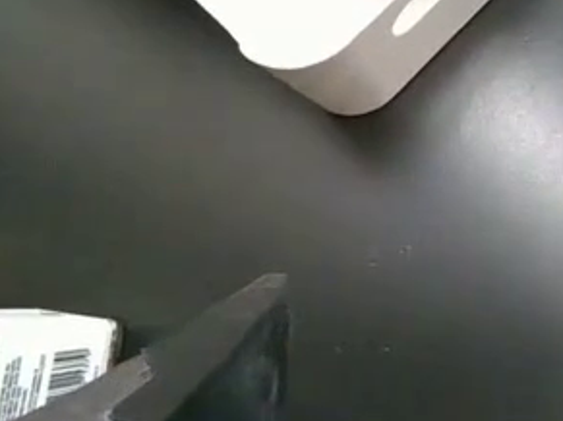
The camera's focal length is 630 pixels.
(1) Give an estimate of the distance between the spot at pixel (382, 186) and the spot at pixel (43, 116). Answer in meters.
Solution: Just about 0.163 m.
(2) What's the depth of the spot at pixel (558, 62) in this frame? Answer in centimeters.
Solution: That's 23.6 cm.
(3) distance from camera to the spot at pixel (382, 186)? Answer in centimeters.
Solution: Looks like 25.3 cm.
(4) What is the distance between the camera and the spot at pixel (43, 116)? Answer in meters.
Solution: Approximately 0.312 m.
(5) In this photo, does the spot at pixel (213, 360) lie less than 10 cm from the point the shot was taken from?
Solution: yes
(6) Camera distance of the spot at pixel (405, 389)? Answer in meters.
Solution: The camera is 0.238 m from the spot at pixel (405, 389).
